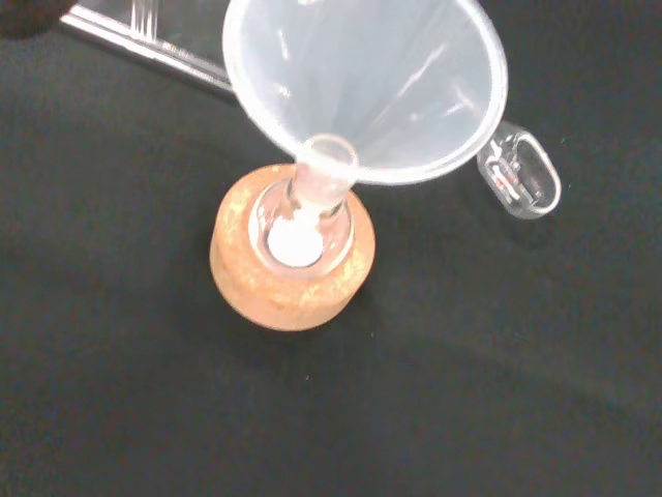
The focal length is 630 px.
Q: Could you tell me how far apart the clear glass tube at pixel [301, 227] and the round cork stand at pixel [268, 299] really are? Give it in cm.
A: 3.6 cm
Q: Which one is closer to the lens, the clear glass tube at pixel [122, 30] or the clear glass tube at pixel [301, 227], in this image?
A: the clear glass tube at pixel [301, 227]
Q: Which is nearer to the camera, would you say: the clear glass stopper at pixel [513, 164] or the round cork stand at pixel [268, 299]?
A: the round cork stand
